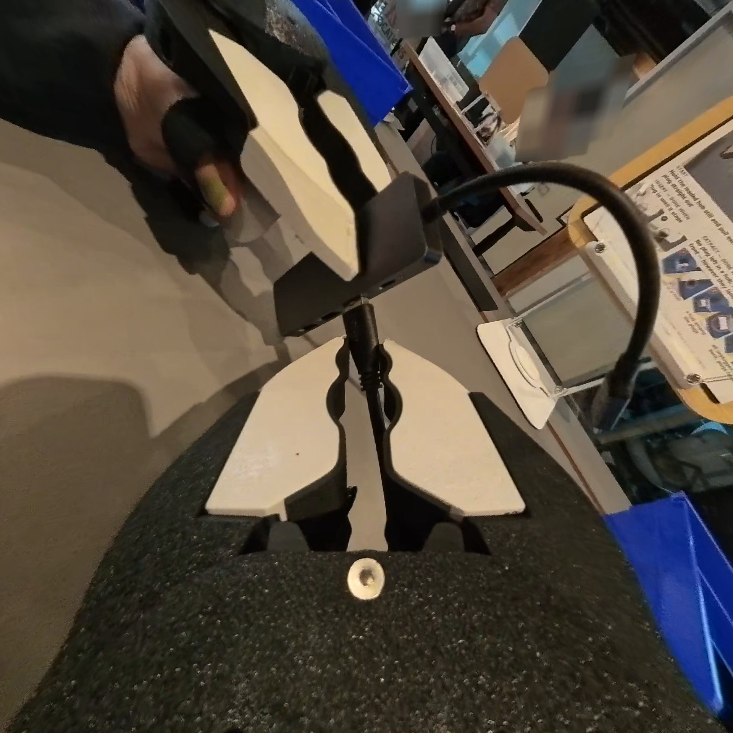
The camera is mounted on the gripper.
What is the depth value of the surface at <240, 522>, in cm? Estimated at 6.0 cm.
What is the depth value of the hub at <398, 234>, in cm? Estimated at 10.8 cm.
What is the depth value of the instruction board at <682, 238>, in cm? Estimated at 37.1 cm.
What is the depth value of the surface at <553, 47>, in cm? Estimated at 140.7 cm.
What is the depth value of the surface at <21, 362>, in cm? Estimated at 11.5 cm.
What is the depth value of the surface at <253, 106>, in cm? Estimated at 10.2 cm.
